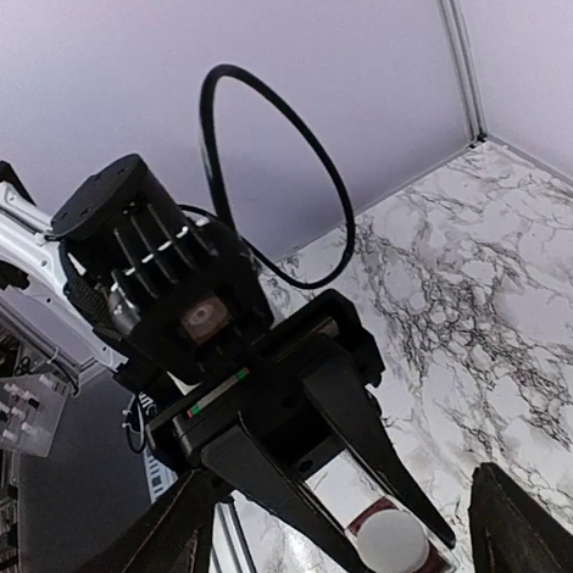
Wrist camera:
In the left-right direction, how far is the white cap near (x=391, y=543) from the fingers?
Right 1 cm
